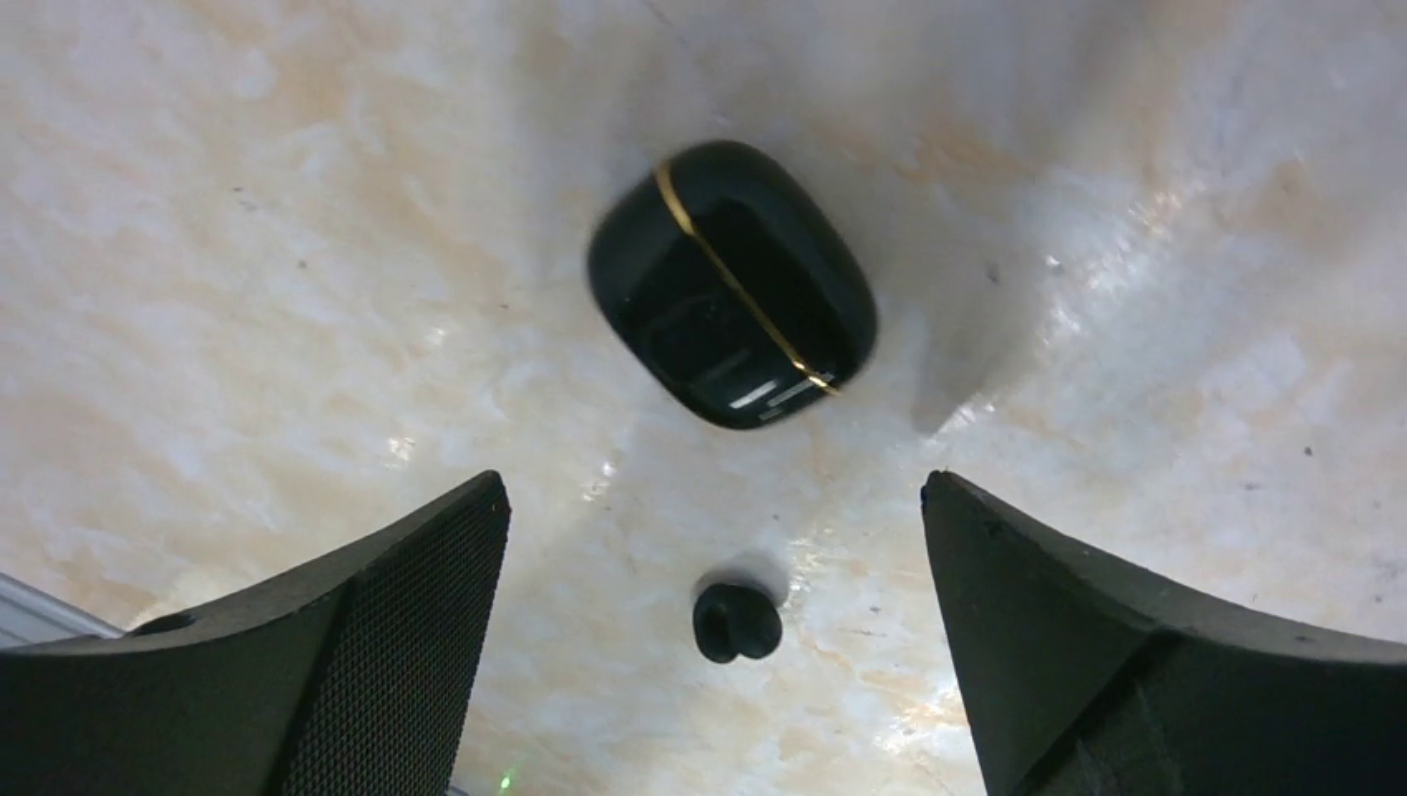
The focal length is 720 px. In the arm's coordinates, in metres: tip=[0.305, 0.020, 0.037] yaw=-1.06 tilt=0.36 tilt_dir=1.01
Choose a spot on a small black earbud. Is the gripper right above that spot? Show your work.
Small black earbud: pixel (735, 612)
Going straight down, the gripper lands at: (733, 428)
Offset right in the image ≈ 0.003 m
Offset up in the image ≈ -0.056 m
Image right, in the arm's axes = (cos(yaw), sin(yaw)) = (cos(-1.06), sin(-1.06)) = (0.489, -0.872)
Image up, in the arm's axes = (-sin(yaw), cos(yaw)) = (0.872, 0.489)
Move = offset right × image right + offset up × image up = 0.003 × (0.489, -0.872) + (-0.056) × (0.872, 0.489) = (-0.047, -0.030) m
Target = tip + move = (0.305, 0.020) + (-0.047, -0.030) = (0.258, -0.010) m
Distance to move = √((-0.047)² + (-0.030)²) = 0.056 m
Lined up (within 0.02 m)? 0.056 ≥ 0.02, so no
